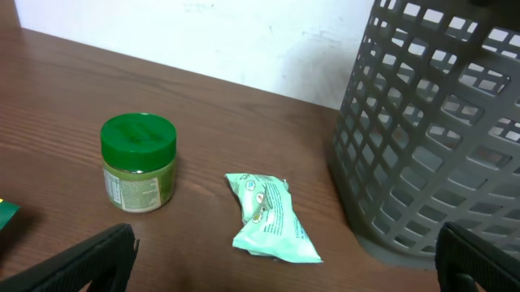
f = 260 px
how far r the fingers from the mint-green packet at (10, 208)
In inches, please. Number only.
8.5
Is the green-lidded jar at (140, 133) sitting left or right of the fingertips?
left
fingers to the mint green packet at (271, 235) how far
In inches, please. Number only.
6.0
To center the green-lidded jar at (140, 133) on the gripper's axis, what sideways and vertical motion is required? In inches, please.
left: 4.4, down: 1.0
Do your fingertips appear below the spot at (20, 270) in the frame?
no
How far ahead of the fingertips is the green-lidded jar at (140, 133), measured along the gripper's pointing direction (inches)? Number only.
6.0
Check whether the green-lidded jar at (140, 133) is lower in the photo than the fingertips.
no
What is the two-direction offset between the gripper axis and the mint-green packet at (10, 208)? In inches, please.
left: 7.5, down: 2.2
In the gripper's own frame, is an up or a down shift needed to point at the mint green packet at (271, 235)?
down
